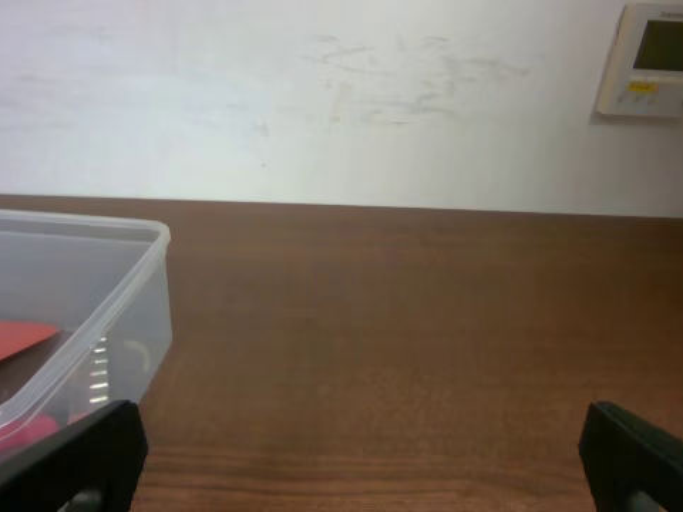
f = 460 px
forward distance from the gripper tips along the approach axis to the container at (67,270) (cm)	24.1
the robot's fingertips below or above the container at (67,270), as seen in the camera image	below
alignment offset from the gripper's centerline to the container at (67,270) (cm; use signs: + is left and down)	22.5, 8.6
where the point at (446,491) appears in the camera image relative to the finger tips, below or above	below
